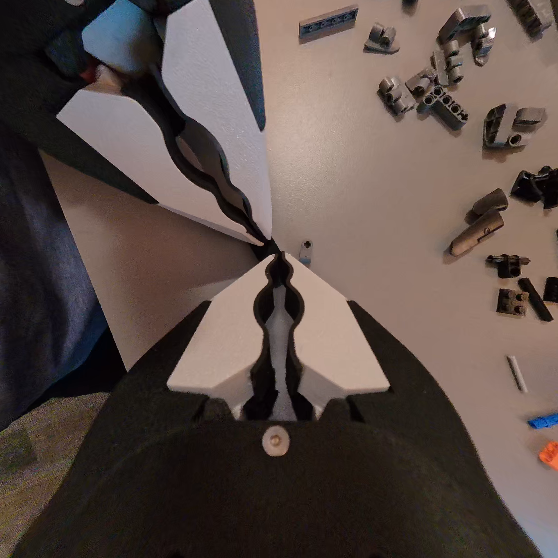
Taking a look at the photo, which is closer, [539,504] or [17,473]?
[539,504]

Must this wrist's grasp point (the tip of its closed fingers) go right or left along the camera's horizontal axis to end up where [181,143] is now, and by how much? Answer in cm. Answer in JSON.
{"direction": "left", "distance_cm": 6.9}

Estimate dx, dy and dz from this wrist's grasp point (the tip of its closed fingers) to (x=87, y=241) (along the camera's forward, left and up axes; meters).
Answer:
(0.013, 0.136, 0.012)

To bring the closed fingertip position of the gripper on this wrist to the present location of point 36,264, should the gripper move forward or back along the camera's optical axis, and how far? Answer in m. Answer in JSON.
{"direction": "forward", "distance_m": 0.036}

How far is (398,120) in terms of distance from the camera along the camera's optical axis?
161mm

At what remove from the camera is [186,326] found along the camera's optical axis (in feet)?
0.271

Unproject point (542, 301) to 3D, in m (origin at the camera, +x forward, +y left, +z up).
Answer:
(0.151, -0.170, -0.014)

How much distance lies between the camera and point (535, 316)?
154mm

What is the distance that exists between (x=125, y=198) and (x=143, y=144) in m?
0.093

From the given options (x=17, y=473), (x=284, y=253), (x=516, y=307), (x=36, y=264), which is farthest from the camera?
(x=17, y=473)

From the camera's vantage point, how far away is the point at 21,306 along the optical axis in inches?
6.71

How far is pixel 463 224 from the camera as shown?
0.157m

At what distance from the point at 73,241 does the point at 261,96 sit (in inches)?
8.70

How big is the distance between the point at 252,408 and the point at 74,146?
0.540 feet

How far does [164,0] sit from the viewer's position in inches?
2.78

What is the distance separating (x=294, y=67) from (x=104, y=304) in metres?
0.213

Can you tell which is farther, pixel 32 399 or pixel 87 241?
pixel 32 399

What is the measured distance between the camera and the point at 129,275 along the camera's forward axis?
0.540 feet

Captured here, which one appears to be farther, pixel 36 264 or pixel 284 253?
pixel 36 264

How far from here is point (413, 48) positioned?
0.161 m

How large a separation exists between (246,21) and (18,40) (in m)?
0.064

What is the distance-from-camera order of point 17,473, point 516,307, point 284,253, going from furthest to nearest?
point 17,473, point 516,307, point 284,253

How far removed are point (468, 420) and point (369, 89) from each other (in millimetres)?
233

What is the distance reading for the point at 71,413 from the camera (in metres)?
0.937

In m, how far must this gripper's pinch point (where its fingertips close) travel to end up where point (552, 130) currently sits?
0.201

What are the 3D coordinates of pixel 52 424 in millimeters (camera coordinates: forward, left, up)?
(939, 908, -582)

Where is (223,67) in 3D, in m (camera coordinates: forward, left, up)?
(0.082, 0.019, 0.074)
